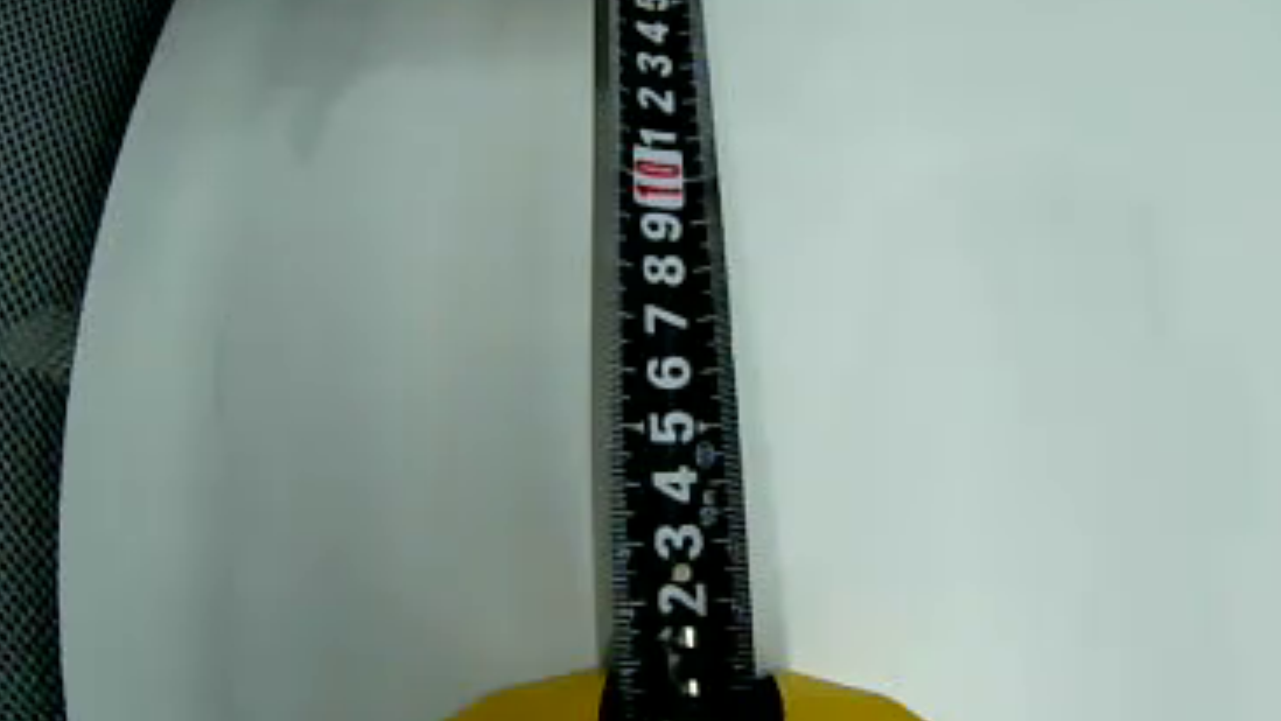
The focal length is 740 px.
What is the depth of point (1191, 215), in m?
0.152
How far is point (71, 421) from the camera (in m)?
0.140
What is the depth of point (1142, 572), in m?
0.127
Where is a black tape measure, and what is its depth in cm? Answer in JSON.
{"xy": [677, 572], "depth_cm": 11.2}
